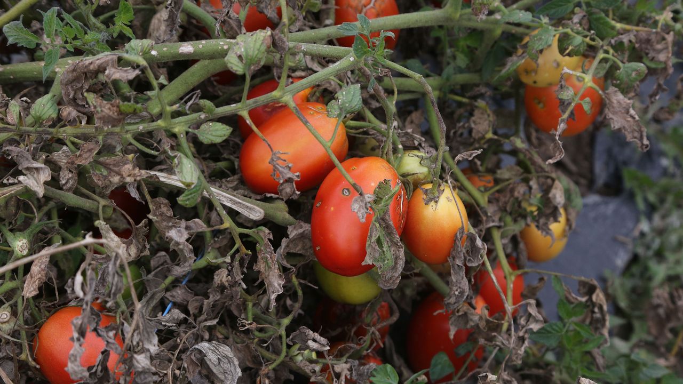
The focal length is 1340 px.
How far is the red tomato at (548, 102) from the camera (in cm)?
92.1
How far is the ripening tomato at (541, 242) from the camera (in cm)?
95.7
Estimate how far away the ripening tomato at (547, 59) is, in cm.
88.3
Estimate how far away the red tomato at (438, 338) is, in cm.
91.9
